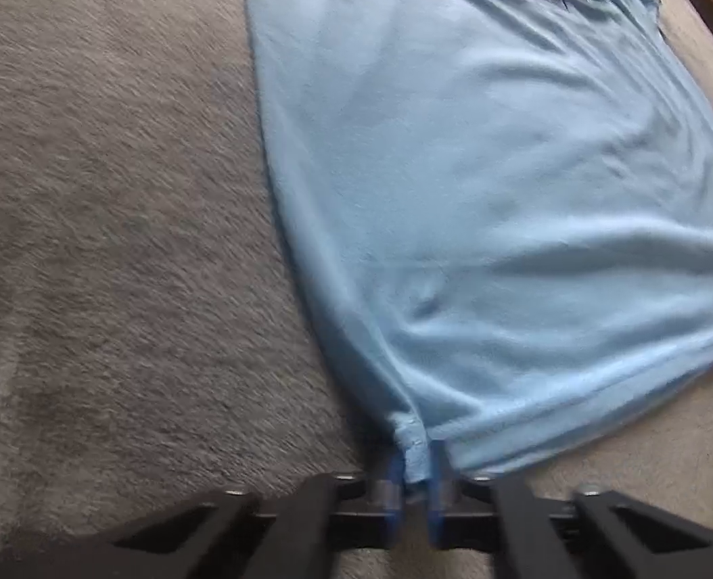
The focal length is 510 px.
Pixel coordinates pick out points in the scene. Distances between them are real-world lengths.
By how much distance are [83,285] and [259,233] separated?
0.196ft

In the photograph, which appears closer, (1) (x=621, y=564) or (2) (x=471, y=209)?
(1) (x=621, y=564)

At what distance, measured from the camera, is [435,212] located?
0.625 feet

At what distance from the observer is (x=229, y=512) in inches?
3.09

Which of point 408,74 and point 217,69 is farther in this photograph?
point 408,74

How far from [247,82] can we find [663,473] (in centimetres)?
25.7

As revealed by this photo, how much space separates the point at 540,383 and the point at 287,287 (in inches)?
4.01

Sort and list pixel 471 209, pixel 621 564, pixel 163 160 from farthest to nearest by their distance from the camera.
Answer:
pixel 471 209 > pixel 163 160 > pixel 621 564

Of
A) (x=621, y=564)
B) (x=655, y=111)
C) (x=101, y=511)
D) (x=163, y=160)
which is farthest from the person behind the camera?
(x=655, y=111)

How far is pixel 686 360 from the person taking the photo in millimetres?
228

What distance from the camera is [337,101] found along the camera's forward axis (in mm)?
192

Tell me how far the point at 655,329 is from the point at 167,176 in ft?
0.77

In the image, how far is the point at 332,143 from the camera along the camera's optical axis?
0.602 feet

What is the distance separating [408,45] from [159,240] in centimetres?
15.6

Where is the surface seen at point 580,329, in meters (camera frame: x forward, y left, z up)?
(0.201, -0.096, -0.016)

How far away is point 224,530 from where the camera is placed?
73 mm

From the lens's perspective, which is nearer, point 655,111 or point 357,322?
point 357,322

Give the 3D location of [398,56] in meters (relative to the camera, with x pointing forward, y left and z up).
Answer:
(0.219, -0.017, 0.111)

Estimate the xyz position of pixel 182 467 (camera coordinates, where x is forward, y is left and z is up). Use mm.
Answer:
(125, 48, -47)

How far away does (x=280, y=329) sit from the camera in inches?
6.03

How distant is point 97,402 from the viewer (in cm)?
12.1

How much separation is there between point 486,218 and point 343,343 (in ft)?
0.28

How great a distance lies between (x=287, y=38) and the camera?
0.640ft
